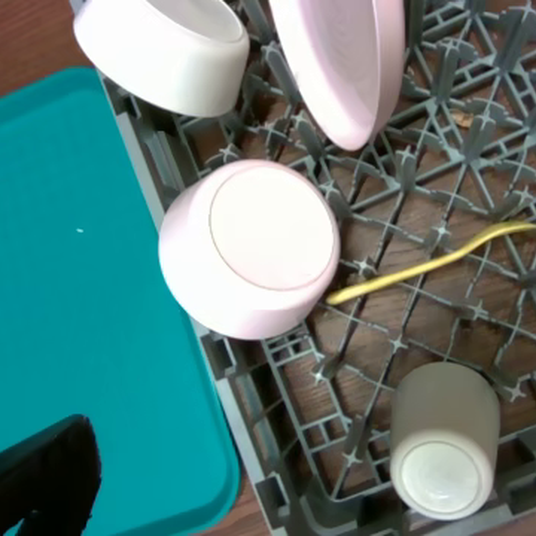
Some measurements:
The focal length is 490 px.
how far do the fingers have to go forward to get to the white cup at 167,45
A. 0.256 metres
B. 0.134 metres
A. 0.256 metres
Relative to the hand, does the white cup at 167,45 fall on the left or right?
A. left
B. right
A. left
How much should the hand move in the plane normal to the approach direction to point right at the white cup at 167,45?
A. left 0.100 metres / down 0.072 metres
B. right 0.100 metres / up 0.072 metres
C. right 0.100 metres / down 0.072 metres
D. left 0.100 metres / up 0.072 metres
D. left 0.100 metres / up 0.072 metres
